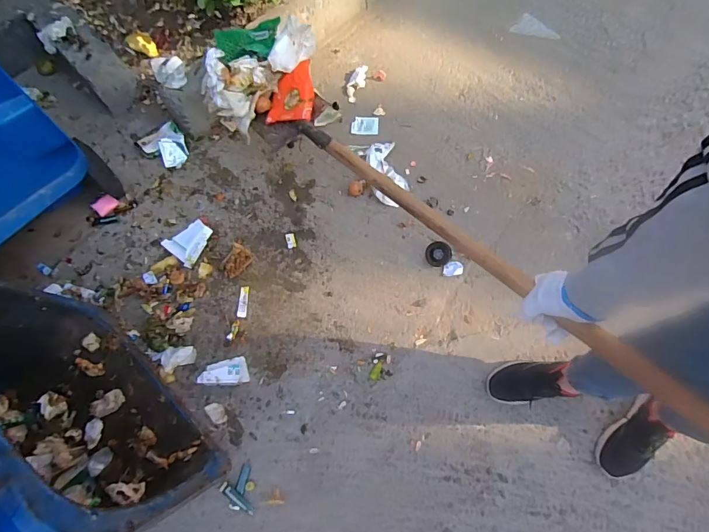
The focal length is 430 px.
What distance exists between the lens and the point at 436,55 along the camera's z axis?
148.3 cm

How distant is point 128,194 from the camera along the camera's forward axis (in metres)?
1.325

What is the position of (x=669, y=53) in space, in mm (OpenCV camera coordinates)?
(1110, -746, 1511)

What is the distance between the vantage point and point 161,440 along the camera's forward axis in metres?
1.032

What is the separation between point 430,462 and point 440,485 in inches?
2.23

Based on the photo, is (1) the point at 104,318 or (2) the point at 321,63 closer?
(1) the point at 104,318

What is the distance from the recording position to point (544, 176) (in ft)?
4.434

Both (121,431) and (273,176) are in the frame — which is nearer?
(121,431)

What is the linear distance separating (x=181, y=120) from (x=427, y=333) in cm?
100.0

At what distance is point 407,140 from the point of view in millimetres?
1391

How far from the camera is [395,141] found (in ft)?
4.569

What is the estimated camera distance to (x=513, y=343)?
1.169m

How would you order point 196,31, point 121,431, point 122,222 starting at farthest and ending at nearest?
point 196,31
point 122,222
point 121,431

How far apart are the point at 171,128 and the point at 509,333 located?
1.209 m

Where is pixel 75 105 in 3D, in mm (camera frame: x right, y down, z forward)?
(-940, -540, 1422)

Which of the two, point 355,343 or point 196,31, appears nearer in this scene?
point 355,343

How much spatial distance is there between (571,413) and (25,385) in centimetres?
140.2

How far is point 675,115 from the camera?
1404mm

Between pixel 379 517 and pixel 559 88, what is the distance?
1437 millimetres

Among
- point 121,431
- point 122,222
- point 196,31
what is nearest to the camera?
point 121,431

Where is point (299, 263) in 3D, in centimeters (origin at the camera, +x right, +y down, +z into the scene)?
(-16.2, -0.5, 125.0)

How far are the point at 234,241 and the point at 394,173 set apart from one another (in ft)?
1.733

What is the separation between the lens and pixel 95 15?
1439 mm
